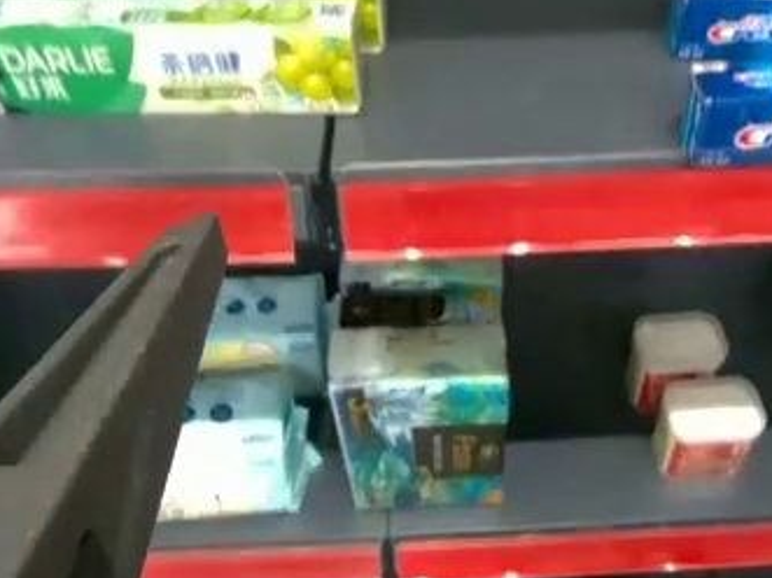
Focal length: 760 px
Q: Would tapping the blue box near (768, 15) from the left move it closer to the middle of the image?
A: No
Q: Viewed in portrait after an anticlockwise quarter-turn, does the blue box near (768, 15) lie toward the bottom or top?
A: Top
